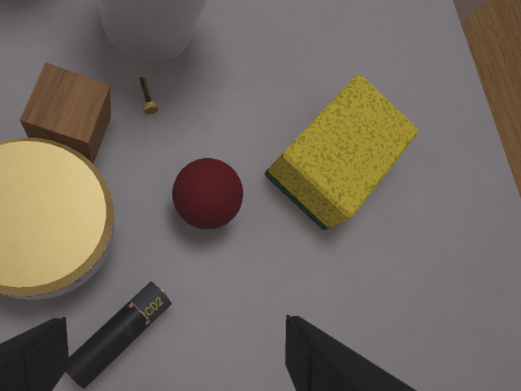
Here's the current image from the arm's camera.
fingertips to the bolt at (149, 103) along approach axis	6 inches
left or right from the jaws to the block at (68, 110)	left
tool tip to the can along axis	3 inches
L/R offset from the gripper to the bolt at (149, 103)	left: 1 inch
